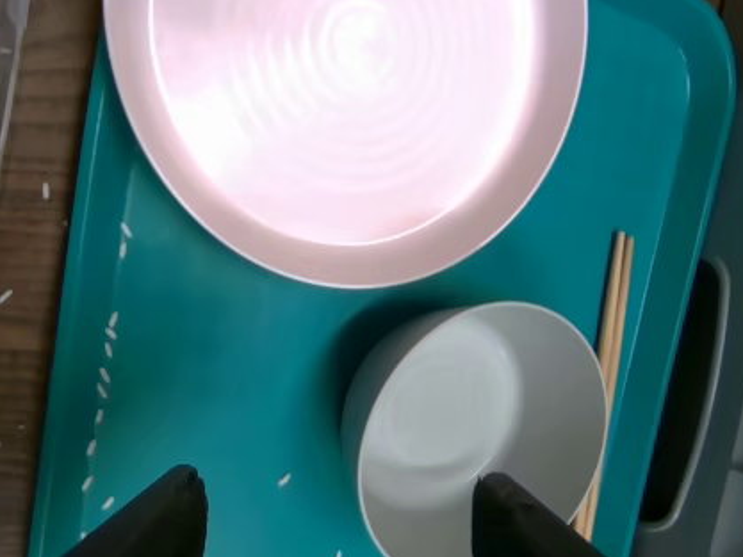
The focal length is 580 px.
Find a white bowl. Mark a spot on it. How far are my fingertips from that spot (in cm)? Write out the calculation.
Where the fingertips would meet: at (336, 496), depth ≈ 9.5 cm
White bowl: at (476, 394), depth ≈ 27.6 cm
Forward = object depth - fingertip depth = 27.6 - 9.5 = 18.1 cm
Right of the fingertips ≈ 6.5 cm
Down from the fingertips ≈ 1.5 cm
Straight-line distance = √(forward² + right² + down²) = √(18.1² + 6.5² + 1.5²) = 19.3 cm
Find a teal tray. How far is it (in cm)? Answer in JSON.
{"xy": [243, 342], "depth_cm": 23.6}
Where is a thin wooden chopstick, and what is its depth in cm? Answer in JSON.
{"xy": [615, 308], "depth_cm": 30.4}
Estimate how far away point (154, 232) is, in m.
0.217
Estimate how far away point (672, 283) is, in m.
0.312
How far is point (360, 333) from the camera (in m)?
0.254
